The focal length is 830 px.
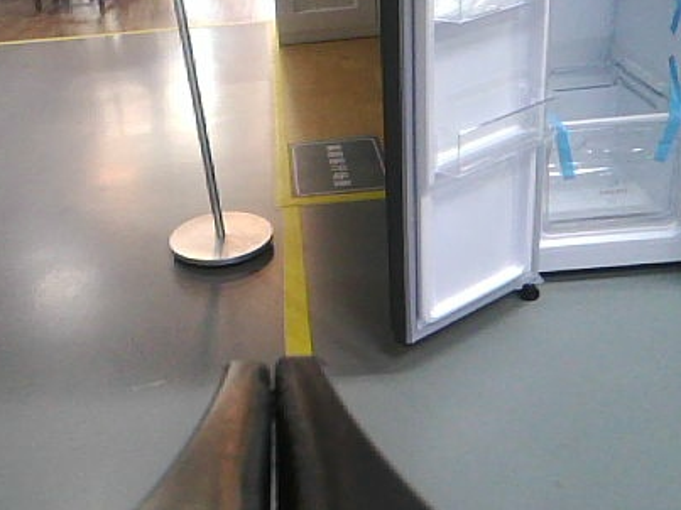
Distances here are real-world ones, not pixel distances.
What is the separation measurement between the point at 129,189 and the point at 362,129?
2.741 ft

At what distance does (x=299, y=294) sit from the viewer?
6.264 ft

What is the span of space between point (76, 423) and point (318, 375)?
1.55 meters

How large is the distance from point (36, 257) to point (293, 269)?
2.332 feet

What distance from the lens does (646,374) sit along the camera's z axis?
1.59 m

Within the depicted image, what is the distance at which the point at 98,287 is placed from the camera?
2.01 m

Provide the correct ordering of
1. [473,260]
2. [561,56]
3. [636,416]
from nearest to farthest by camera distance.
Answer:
[636,416] < [473,260] < [561,56]

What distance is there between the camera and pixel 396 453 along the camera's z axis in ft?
4.71

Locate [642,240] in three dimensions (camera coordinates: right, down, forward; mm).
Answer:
(649, -33, 1880)

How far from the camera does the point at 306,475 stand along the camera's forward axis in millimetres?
87

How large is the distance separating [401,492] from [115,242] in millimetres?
2216

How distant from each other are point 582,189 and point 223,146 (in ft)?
4.43

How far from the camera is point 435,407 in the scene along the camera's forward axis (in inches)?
60.32

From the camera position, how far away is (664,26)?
72.59 inches

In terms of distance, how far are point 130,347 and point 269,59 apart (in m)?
2.28

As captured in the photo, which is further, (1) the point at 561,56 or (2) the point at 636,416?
(1) the point at 561,56

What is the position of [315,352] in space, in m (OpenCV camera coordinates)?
(-0.053, 0.197, 1.705)

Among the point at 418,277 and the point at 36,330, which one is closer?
the point at 418,277

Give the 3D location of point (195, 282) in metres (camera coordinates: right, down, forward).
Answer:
(-0.349, 0.068, 1.991)

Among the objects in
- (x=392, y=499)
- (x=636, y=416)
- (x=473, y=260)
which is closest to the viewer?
(x=392, y=499)

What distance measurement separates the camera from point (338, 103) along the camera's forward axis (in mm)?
3128

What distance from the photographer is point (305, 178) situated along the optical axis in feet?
8.27
